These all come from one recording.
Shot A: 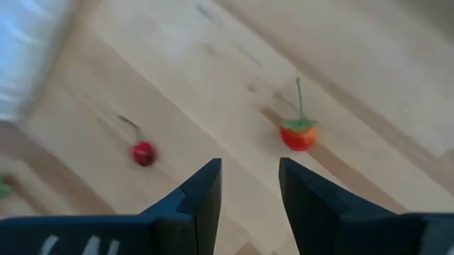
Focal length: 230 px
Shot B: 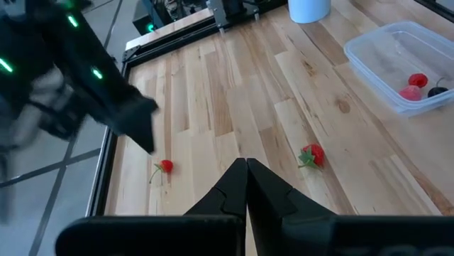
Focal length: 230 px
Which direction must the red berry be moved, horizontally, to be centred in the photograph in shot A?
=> right
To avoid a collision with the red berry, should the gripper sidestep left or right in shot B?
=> left
